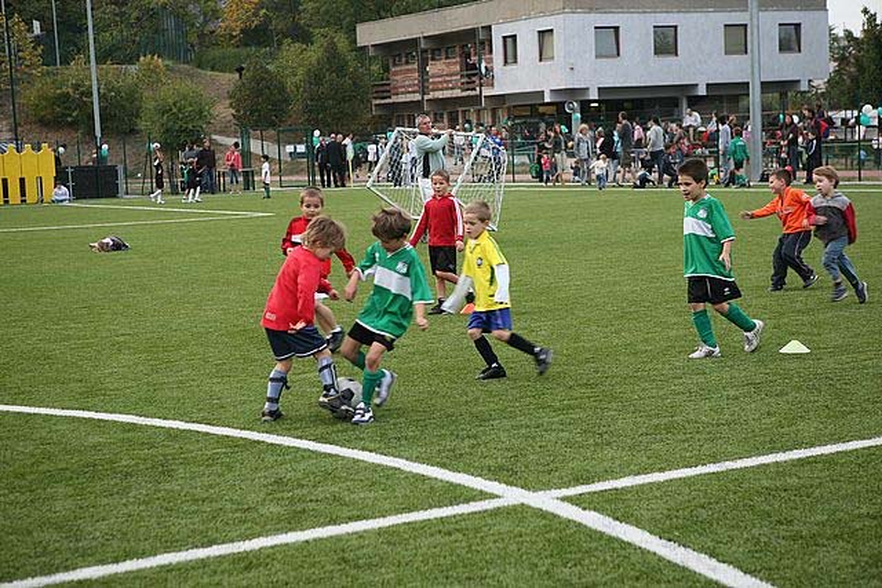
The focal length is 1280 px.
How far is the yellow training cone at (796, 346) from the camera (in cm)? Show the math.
Edge pixels: (779, 351), (810, 350)
Actual size ≈ 25.7 cm
Size in pixels = √((810 - 779)² + (351 - 350)²) = 31 px
Depth = focal length × actual size / size in pixels = 1280 × 25.7 / 31 = 1061.2 cm
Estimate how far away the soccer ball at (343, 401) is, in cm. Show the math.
Edge pixels: (352, 378), (339, 418)
Actual size ≈ 28.1 cm
Size in pixels = √((352 - 339)² + (418 - 378)²) = 42 px
Depth = focal length × actual size / size in pixels = 1280 × 28.1 / 42 = 856.4 cm
